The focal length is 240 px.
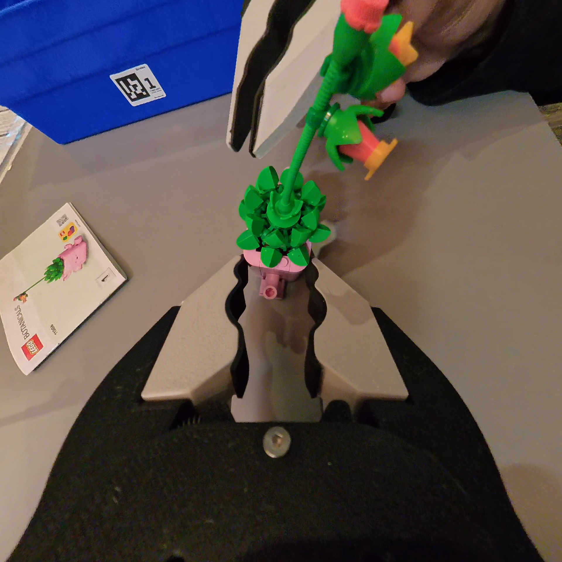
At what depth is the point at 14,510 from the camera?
0.153m

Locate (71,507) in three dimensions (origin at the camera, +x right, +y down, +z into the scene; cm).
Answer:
(-3.9, 4.2, 4.4)

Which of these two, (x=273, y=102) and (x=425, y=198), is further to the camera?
(x=425, y=198)

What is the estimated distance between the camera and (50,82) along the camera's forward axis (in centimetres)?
22.3

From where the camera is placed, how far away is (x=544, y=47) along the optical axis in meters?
0.158

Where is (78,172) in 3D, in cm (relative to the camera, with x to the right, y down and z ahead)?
(-22.5, -12.0, 26.2)

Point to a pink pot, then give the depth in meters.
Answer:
(286, 269), 0.123 meters

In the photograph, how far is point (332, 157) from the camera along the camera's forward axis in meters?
0.084

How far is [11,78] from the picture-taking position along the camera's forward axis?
21.5 cm

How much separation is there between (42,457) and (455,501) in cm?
24.3

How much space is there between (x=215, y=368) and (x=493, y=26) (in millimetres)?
260

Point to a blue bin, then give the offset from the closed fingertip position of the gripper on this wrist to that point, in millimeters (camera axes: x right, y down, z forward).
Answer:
(106, 61), offset (-158, -185, 61)

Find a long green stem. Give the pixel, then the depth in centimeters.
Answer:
(304,142), 7.9 centimeters

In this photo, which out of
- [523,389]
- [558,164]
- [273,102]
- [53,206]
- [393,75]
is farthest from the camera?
[53,206]

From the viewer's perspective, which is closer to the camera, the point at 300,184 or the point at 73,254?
the point at 300,184

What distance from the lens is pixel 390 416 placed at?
59 millimetres

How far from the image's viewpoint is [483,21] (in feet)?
0.472

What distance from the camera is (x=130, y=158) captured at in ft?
0.829

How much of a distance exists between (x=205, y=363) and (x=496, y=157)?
0.773ft

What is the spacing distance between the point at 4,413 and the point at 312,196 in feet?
0.895

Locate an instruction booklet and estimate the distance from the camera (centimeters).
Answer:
(57,289), 20.3 centimeters
